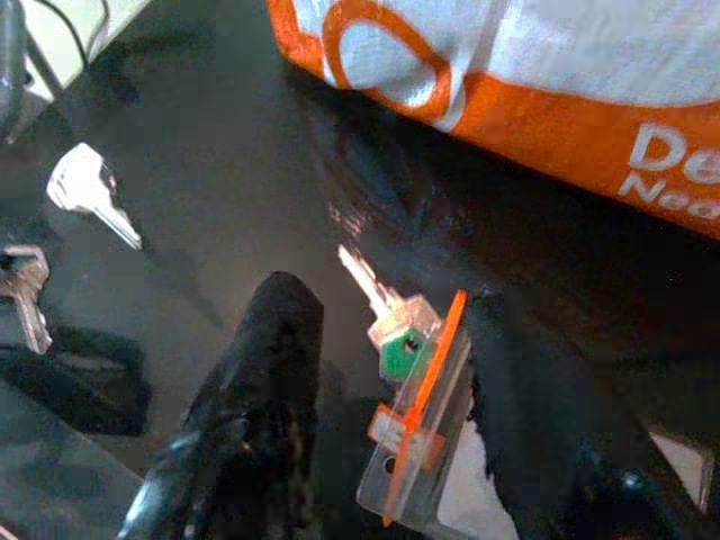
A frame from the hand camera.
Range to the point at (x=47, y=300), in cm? That's 17.0 centimeters.
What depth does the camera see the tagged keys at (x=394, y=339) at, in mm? The tagged keys at (x=394, y=339) sits about 157 millimeters away.
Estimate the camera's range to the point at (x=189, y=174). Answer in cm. Roughly 18.6 centimeters.
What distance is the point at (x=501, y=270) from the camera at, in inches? 6.6 inches.
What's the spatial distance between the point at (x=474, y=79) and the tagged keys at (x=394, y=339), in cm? About 8.9 centimeters.
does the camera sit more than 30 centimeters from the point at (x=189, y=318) Nope.
